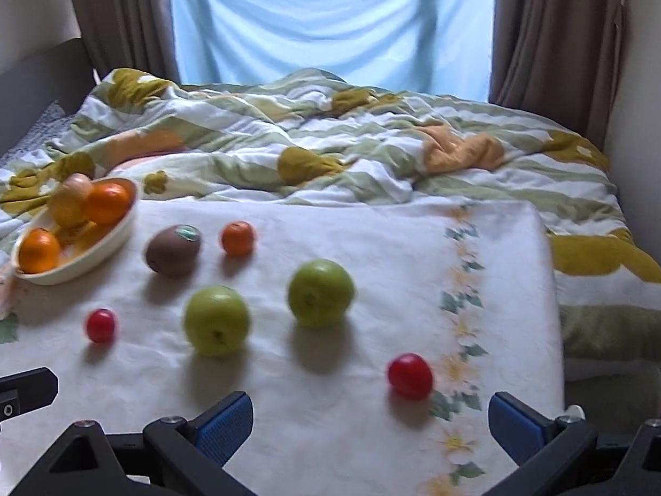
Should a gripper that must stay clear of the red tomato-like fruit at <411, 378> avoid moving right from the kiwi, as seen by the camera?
yes
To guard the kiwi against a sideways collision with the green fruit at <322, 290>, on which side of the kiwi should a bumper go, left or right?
right
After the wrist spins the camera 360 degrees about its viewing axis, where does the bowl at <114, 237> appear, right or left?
left
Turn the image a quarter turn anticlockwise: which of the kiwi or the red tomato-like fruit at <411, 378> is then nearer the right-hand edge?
the red tomato-like fruit
